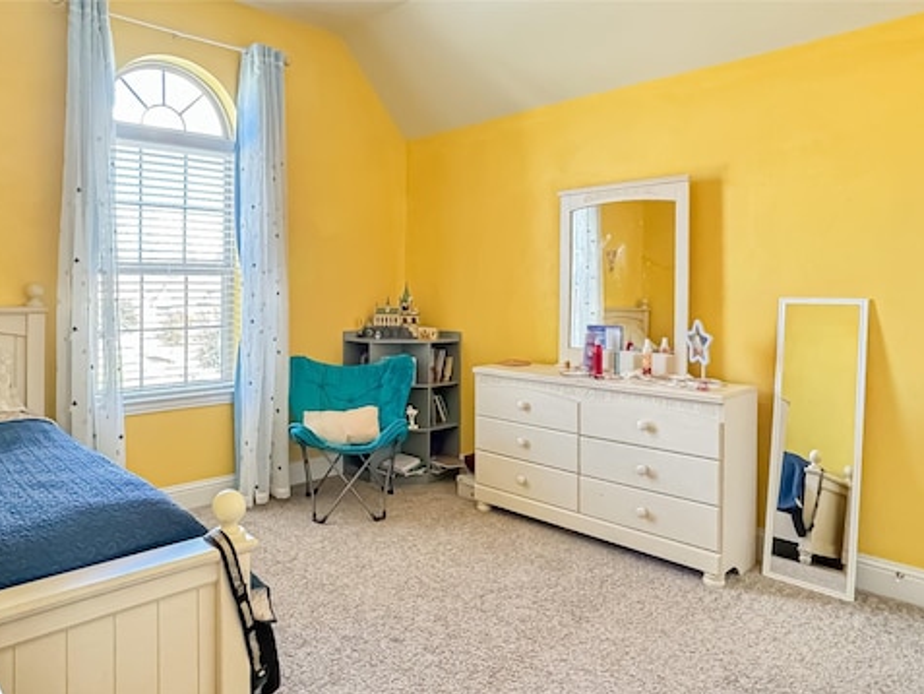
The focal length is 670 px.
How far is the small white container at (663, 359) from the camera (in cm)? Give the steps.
Edge pixels: (664, 337), (663, 377)
True span: about 19.1 cm
Span in pixels = sqrt((664 - 663)^2 + (377 - 337)^2) = 40 px
Depth = focal length * true span / span in pixels = 670 * 19.1 / 40 = 319.9 cm
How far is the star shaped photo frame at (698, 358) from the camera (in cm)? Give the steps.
Edge pixels: (700, 320), (699, 389)
True span: about 32.0 cm
Span in pixels = sqrt((700 - 699)^2 + (389 - 320)^2) = 69 px
Depth = focal length * true span / span in pixels = 670 * 32.0 / 69 = 310.7 cm
